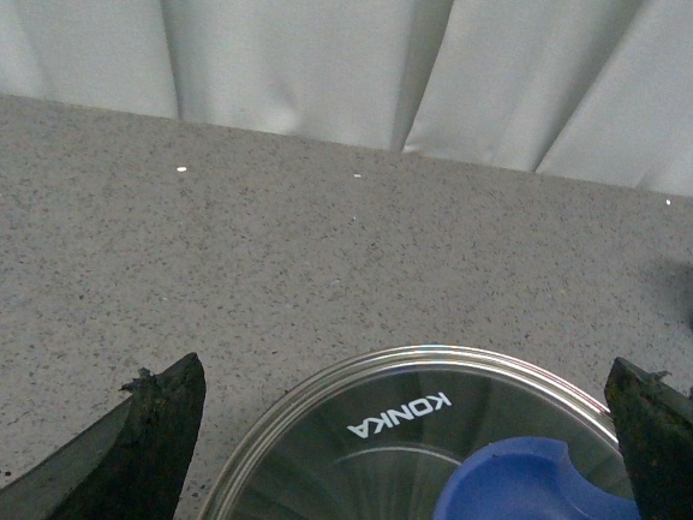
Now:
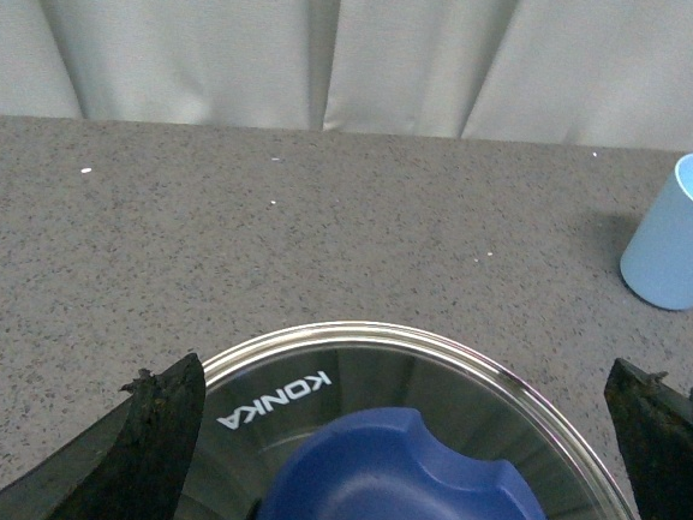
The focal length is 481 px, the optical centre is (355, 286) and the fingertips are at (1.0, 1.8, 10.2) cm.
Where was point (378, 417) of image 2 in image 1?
[531, 445]
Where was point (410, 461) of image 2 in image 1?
[557, 490]
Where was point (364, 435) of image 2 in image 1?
[517, 461]
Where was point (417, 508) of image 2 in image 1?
out of view
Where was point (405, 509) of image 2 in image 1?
out of view
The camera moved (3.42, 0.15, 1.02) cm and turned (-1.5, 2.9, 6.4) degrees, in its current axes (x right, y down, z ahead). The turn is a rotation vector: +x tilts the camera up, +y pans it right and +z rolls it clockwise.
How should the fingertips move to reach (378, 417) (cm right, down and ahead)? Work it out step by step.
In image 1: (531, 445)
Lens distortion: small
With the camera's turn undone = (531, 445) rotated by (1.5, -2.9, -6.4) degrees = (518, 410)
Disparity in x = 518 - 378 = 140 px
Pixels from centre = 518 - 355 = 163 px
Depth = (focal length * move right - pixels from centre * move ahead) / disparity = (481 * 3.42 - 163 * 1.02) / 140 = (1645.02 - 166.26) / 140 = 1478.76 / 140 = 10.6 cm
Right of the camera = (x - centre x) * depth / focal length = (378 - 355) * 10.6 / 481 = 0.5 cm
Down from the camera = (y - centre y) * depth / focal length = (417 - 286) * 10.6 / 481 = 2.9 cm
From the fingertips = (right, down, depth) - fingertips = (0.5, 2.9, 10.6) - (1.0, 1.8, 10.2) = (-0.5, 1.1, 0.4) cm
Between the fingers? maybe
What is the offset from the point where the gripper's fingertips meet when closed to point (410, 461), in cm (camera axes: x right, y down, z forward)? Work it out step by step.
In image 1: (557, 490)
Lens distortion: small
With the camera's turn undone = (557, 490) rotated by (1.5, -2.9, -6.4) degrees = (547, 450)
Disparity in x = 547 - 410 = 137 px
Pixels from centre = 547 - 355 = 192 px
Depth = (focal length * move right - pixels from centre * move ahead) / disparity = (481 * 3.42 - 192 * 1.02) / 137 = (1645.02 - 195.84) / 137 = 1449.18 / 137 = 10.6 cm
Right of the camera = (x - centre x) * depth / focal length = (410 - 355) * 10.6 / 481 = 1.2 cm
Down from the camera = (y - centre y) * depth / focal length = (461 - 286) * 10.6 / 481 = 3.9 cm
From the fingertips = (right, down, depth) - fingertips = (1.2, 3.9, 10.6) - (1.0, 1.8, 10.2) = (0.2, 2.1, 0.4) cm
Between the fingers? no
